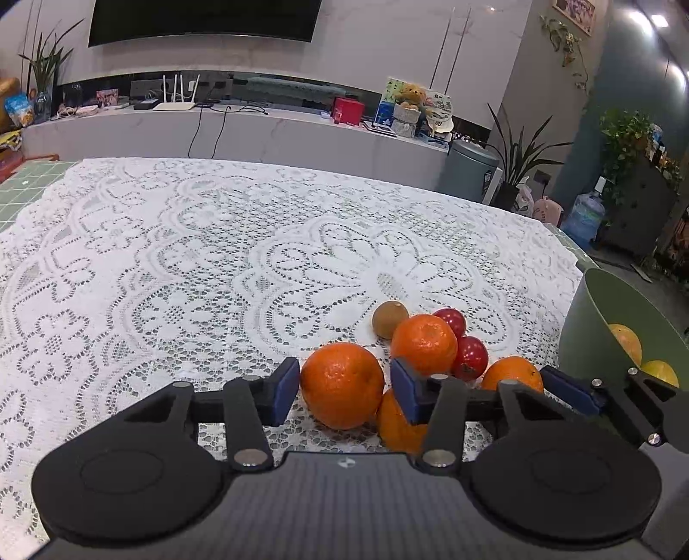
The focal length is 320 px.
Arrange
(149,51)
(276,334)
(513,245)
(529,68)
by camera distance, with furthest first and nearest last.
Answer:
(529,68), (149,51), (513,245), (276,334)

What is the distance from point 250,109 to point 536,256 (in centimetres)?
141.9

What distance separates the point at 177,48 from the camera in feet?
3.659

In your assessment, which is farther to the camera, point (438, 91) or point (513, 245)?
point (438, 91)

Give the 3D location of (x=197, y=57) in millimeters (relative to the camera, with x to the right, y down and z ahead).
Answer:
(-747, -1160, 1183)

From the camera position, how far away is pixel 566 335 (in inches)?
8.60

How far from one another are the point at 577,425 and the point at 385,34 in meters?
1.821

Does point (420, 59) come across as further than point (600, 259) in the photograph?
No

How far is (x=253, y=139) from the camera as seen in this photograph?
132.2cm

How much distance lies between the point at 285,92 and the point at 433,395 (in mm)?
1755

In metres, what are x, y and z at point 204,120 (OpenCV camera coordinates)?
(-0.636, -0.755, 1.211)

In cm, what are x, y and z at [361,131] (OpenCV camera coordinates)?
(7.4, -73.6, 138.9)

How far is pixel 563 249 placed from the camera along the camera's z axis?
50.8 cm

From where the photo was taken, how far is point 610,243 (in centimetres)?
207.7

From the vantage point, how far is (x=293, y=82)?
1.419 metres

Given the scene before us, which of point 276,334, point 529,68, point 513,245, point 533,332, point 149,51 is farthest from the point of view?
point 529,68

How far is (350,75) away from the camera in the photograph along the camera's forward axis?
141.1 cm

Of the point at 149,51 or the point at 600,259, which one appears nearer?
the point at 149,51

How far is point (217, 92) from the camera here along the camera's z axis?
133.3 cm

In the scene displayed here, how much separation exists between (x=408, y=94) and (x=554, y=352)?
163.5cm

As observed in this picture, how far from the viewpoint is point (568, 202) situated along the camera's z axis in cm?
208.8

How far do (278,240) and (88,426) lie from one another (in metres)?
0.230

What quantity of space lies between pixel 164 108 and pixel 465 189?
1492mm
